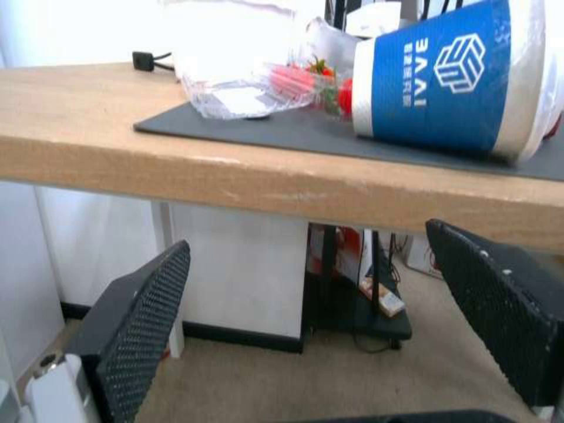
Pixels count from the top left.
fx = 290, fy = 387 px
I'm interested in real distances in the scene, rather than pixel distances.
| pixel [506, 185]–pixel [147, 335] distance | 7.5 in |
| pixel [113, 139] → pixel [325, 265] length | 36.5 in |
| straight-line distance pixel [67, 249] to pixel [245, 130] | 41.3 in |
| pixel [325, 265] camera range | 41.4 in |
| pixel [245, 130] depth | 8.4 in |
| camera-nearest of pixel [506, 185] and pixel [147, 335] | Pixel [147, 335] |
